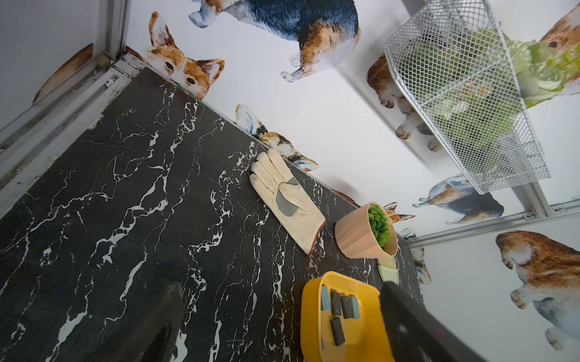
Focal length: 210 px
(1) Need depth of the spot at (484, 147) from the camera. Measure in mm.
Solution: ~376 millimetres.
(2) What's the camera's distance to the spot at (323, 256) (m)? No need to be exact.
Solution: ~0.53 metres.
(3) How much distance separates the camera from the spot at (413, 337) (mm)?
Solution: ~77 millimetres.
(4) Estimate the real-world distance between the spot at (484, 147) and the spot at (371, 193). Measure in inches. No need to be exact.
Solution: ~15 inches.
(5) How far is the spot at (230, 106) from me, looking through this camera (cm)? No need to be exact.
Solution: ~50 centimetres.
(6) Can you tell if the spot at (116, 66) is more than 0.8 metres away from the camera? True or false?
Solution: False.
